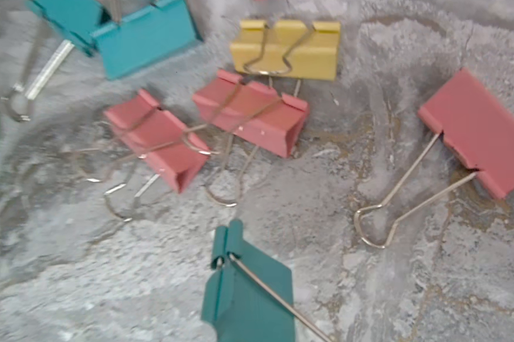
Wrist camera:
check: width of the yellow clip at <299, 43> < 1 cm? (yes/no)
No.
Give the true size of the yellow clip at <299, 43> along its longest axis. A rough figure will do.
5 cm.
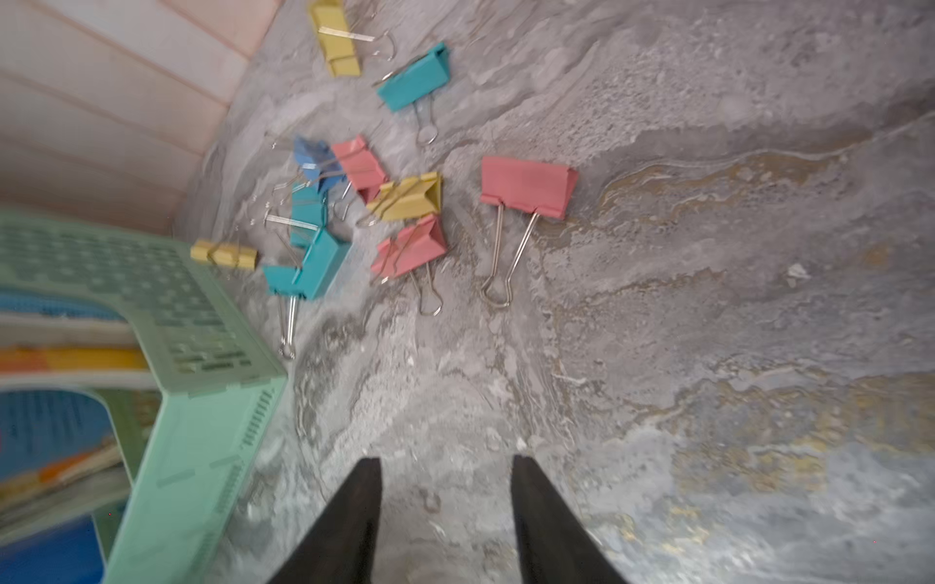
Give the true size of the teal clip at <423, 74> along its longest axis. A rough figure will do.
5 cm.
